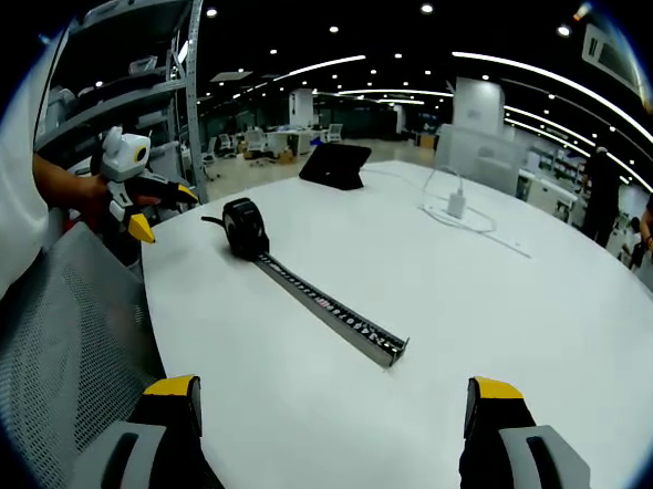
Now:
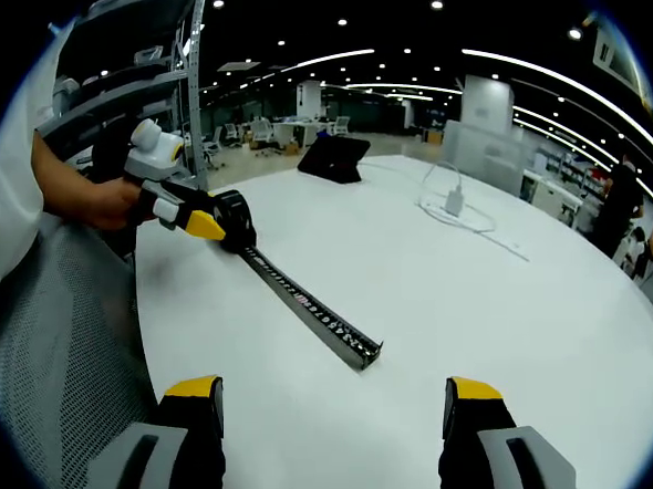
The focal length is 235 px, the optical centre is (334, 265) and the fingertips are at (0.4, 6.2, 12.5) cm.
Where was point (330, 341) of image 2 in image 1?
[356, 341]
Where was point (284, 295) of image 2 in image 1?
[305, 300]
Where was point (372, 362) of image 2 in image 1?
[398, 358]
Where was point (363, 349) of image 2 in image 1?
[390, 347]
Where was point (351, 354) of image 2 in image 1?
[378, 352]
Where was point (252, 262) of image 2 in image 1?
[268, 269]
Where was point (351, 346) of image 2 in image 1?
[378, 345]
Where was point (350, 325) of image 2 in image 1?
[375, 325]
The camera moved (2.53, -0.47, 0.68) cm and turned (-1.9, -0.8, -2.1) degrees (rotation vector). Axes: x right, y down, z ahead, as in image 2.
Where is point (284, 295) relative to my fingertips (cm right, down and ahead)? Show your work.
In image 1: (305, 300)
Lens distortion: small
Without the rotation = (305, 300) rotated by (1.9, 0.8, 2.1) degrees = (307, 291)
Shift in x = 307 − 284 = 23 px
Pixels from centre = 307 − 334 = -27 px
Depth = (focal length × move right − pixels from centre × move ahead) ÷ shift = (235 × 2.53 − (-27) × 0.68) ÷ 23 = (594.55 − (-18.36)) ÷ 23 = 612.91 ÷ 23 = 26.6 cm
Right of the camera ≈ -5.7 cm
Down from the camera ≈ 3.6 cm
From the fingertips = (right, down, depth) − fingertips = (-5.7, 3.6, 26.6) − (0.4, 6.2, 12.5) = (-6.1, -2.6, 14.1) cm
Between the fingers? no
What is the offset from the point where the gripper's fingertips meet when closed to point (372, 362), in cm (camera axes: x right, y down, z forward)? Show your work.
In image 1: (398, 358)
Lens distortion: too large to triangulate
Depth ≈ 20.0 cm
Right of the camera ≈ 3.5 cm
Down from the camera ≈ 8.9 cm
From the fingertips = (right, down, depth) − fingertips = (3.5, 8.9, 20.0) − (0.4, 6.2, 12.5) = (3.1, 2.7, 7.5) cm
Between the fingers? no
